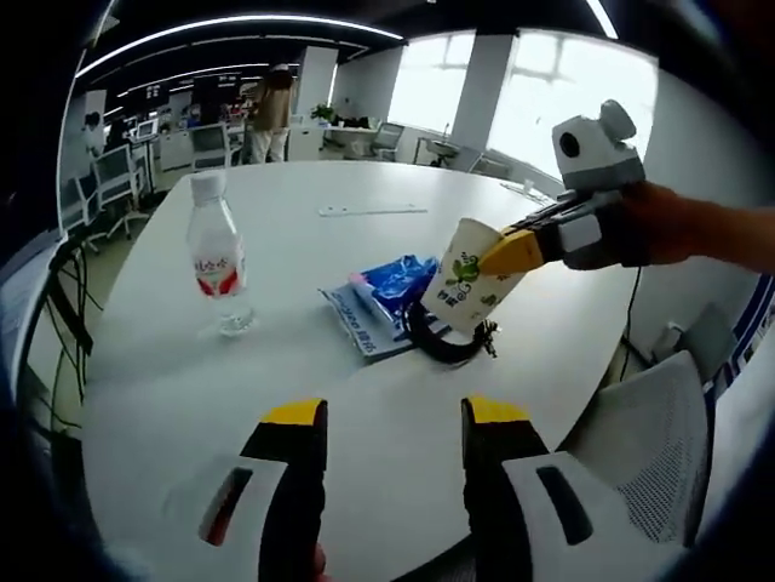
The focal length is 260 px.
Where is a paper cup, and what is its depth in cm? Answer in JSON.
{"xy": [461, 296], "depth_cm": 19.0}
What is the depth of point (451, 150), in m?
2.735
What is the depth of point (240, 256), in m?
0.205
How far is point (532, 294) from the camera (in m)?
0.439
